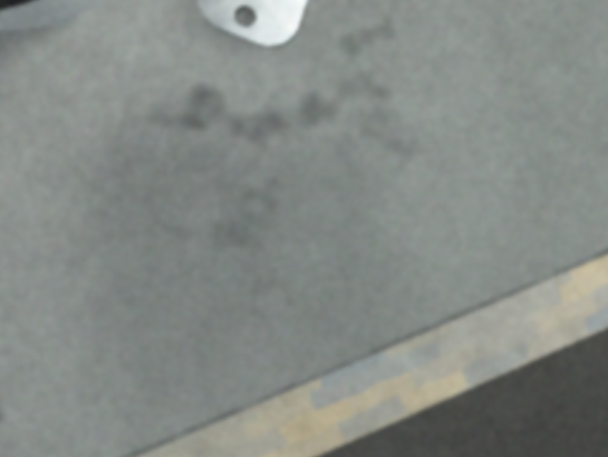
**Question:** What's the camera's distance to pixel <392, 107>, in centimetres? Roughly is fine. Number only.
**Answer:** 13

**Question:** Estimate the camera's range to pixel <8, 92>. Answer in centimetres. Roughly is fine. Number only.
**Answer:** 14

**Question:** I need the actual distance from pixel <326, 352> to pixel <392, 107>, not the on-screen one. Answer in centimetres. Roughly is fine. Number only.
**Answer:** 5

